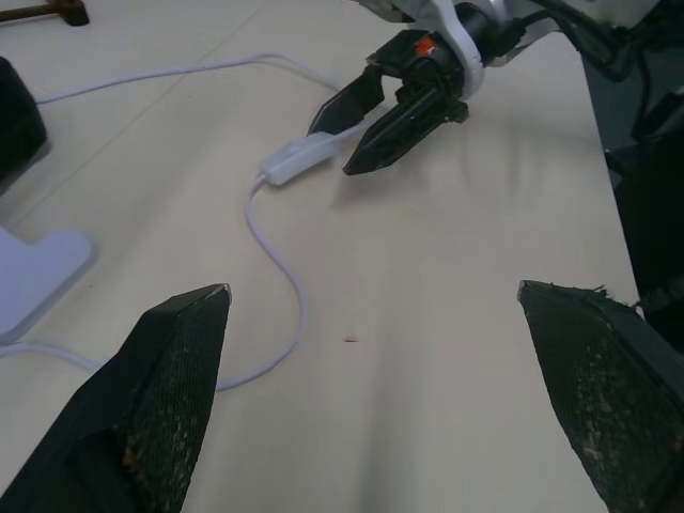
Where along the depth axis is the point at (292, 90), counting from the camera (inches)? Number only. 15.2
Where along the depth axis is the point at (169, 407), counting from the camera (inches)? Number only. 2.7
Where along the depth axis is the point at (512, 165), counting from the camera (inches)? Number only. 13.4
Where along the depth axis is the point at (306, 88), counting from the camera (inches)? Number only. 15.4
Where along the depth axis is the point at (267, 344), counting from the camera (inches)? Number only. 8.6
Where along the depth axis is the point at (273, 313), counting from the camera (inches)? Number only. 9.2
